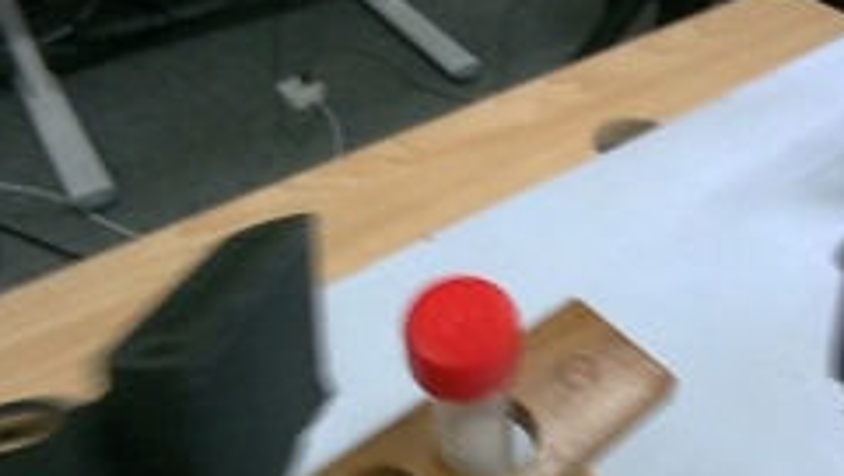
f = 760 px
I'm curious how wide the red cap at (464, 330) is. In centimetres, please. Approx. 1.9 centimetres.
